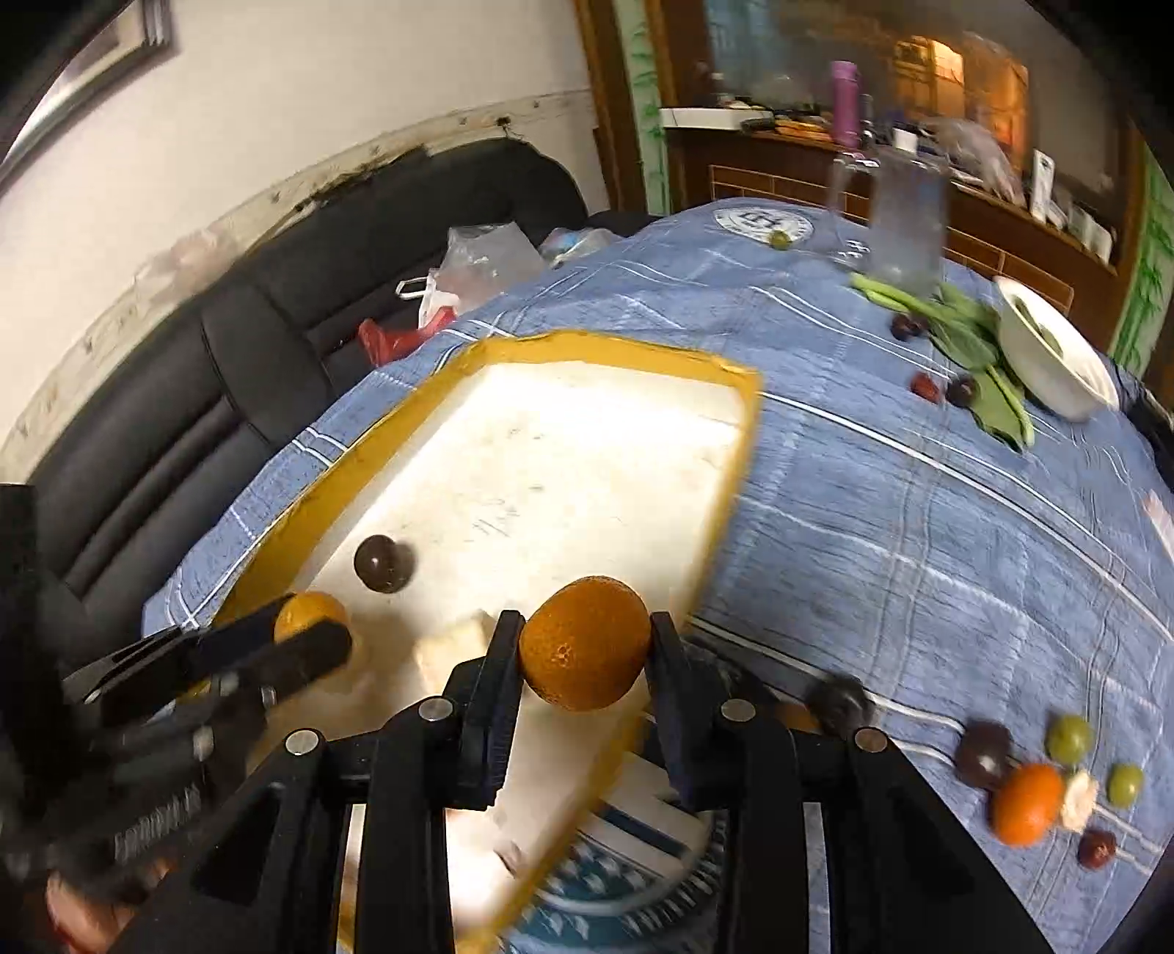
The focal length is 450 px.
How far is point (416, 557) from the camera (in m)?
0.22
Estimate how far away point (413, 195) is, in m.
0.82
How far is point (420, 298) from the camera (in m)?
0.87
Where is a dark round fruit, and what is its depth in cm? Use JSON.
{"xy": [381, 561], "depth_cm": 19.4}
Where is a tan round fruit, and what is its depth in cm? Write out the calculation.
Pixel: (585, 643)
Endpoints: (537, 610), (636, 676)
Size in the image = sqrt((636 - 537)^2 + (676 - 610)^2) = 119 px
Real size: about 2.9 cm
Depth = focal length * real size / size in the image = 450 * 2.9 / 119 = 11.0 cm
